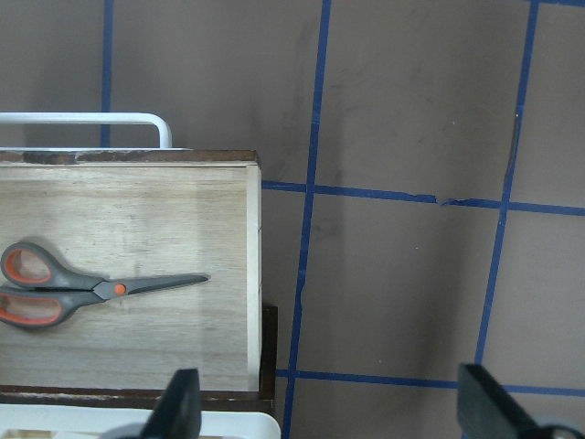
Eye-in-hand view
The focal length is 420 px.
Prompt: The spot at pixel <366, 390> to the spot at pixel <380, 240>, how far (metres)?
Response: 0.199 m

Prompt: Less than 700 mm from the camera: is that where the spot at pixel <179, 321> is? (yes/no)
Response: Yes

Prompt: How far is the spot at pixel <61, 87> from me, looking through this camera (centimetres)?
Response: 48.8 cm

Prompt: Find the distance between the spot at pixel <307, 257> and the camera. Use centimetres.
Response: 52.4 cm

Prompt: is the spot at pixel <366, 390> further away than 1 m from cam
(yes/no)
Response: No

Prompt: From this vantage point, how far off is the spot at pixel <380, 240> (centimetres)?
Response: 52.3 cm

